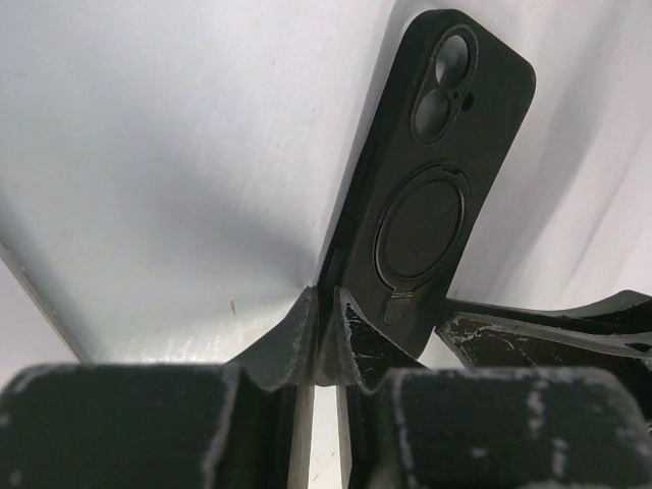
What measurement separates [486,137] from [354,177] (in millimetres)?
63

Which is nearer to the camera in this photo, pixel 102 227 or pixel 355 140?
pixel 102 227

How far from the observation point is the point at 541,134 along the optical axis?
0.660 feet

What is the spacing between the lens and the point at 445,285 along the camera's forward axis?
188 millimetres

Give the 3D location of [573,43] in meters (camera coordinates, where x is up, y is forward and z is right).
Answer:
(0.096, 0.186, 0.118)

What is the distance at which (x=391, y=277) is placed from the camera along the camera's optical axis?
0.16m

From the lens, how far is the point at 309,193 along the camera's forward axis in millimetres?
127

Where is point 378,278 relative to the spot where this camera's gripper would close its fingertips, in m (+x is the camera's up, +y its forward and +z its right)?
(0.004, 0.006, 0.023)

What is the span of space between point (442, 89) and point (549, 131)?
10.7 centimetres

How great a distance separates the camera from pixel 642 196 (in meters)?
0.35

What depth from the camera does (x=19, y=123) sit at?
78 mm

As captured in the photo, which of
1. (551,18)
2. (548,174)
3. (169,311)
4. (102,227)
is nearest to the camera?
(102,227)

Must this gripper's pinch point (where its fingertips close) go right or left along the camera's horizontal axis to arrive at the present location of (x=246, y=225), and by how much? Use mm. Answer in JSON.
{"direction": "left", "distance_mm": 22}

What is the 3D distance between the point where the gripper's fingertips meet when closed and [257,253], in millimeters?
35

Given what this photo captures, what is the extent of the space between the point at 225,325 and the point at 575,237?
0.897 ft

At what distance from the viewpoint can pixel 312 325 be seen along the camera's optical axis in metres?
0.10

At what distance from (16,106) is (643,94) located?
335mm

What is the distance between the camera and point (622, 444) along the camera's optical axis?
2.9cm

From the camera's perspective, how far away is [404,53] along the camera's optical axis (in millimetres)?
125

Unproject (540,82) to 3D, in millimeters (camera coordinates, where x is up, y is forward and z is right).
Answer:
(76, 183, 101)

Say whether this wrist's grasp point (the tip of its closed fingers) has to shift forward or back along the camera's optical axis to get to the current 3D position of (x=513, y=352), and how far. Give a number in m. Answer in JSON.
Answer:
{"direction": "forward", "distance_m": 0.022}

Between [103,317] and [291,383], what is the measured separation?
0.228 feet

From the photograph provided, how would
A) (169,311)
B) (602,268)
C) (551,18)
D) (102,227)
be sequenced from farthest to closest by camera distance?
(602,268) → (551,18) → (169,311) → (102,227)

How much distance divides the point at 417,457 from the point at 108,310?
3.88 inches

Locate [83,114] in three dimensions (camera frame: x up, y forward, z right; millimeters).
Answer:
(27, 84, -52)

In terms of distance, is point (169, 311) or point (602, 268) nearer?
point (169, 311)

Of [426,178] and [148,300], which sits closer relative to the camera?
[148,300]
